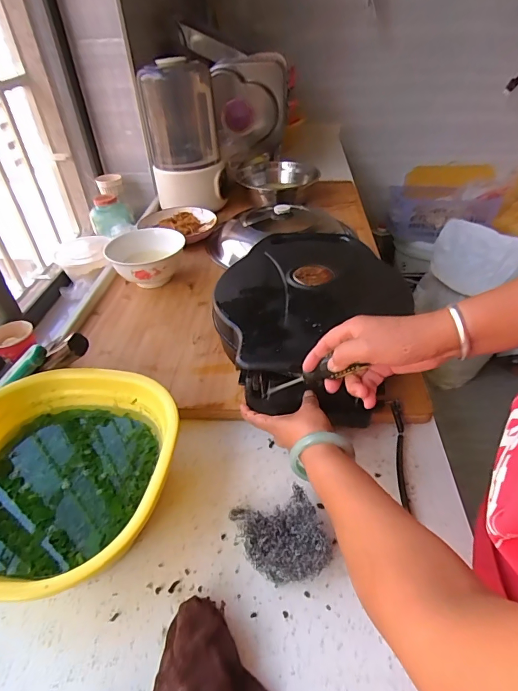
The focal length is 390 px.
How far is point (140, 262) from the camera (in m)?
0.748
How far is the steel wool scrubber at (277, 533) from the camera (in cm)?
41.5
